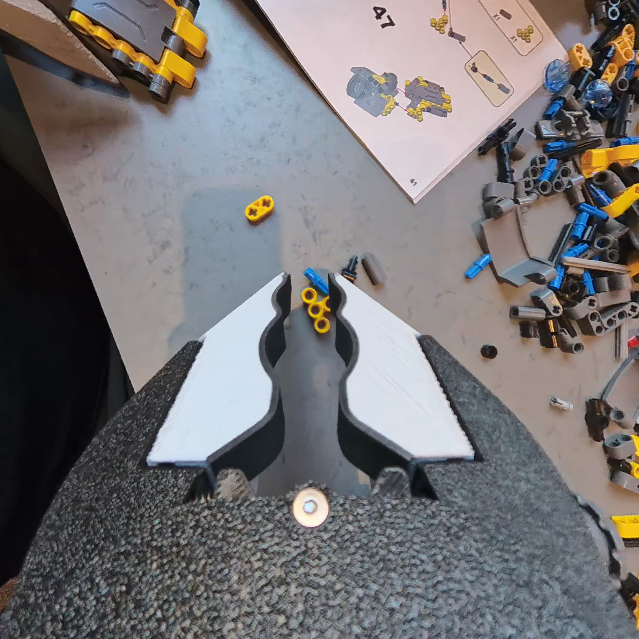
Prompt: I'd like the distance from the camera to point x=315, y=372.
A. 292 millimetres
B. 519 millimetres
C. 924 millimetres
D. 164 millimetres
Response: D

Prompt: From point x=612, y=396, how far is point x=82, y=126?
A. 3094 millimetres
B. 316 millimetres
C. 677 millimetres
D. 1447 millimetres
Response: B

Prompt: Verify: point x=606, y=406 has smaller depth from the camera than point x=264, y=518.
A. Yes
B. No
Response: B

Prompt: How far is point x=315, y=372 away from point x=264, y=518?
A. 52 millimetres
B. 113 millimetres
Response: B

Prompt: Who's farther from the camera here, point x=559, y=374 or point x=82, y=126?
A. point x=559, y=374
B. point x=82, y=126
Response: A

